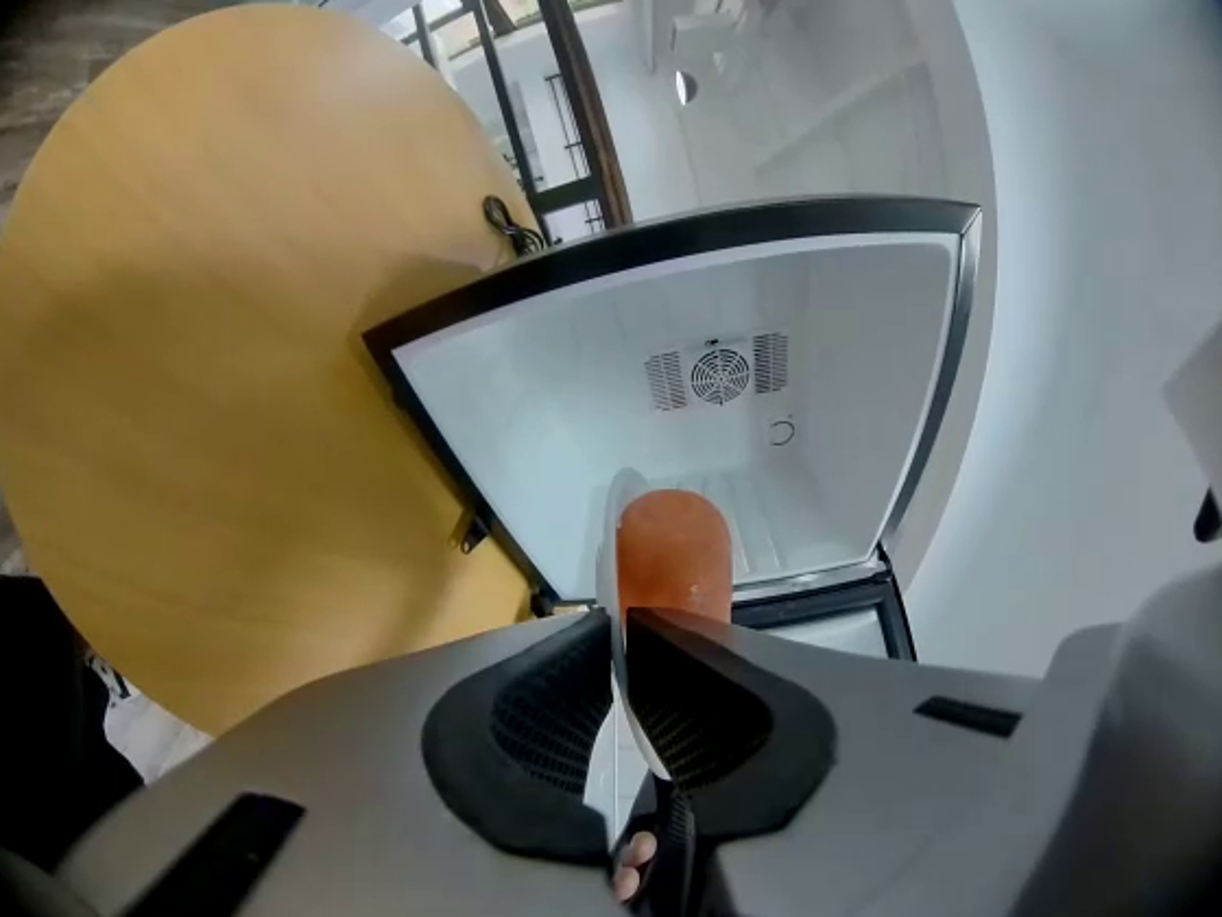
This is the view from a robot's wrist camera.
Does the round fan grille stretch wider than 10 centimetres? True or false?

False.

